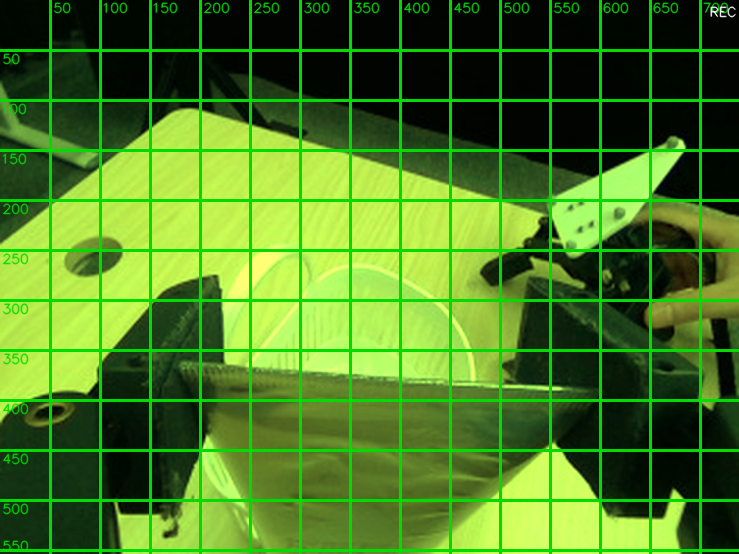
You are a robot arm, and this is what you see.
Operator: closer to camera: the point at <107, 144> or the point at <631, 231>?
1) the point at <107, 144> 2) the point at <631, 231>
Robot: 2) the point at <631, 231>
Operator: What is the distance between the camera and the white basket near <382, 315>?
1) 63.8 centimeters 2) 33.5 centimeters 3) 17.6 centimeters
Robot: 2) 33.5 centimeters
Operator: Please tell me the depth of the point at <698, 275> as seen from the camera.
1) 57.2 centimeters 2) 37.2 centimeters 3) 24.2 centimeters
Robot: 2) 37.2 centimeters
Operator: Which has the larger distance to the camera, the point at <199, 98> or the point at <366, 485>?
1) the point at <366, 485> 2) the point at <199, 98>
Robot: 2) the point at <199, 98>
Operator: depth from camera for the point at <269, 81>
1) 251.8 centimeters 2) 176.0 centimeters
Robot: 2) 176.0 centimeters
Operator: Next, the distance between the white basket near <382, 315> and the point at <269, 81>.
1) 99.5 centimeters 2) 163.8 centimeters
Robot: 2) 163.8 centimeters
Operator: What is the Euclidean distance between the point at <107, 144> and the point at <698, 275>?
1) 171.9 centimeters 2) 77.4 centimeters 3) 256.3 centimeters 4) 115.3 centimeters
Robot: 1) 171.9 centimeters
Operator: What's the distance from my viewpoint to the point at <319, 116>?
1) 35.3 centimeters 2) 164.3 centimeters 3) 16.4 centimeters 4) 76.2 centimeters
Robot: 2) 164.3 centimeters
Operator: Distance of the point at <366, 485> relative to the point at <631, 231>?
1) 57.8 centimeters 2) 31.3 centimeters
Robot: 2) 31.3 centimeters
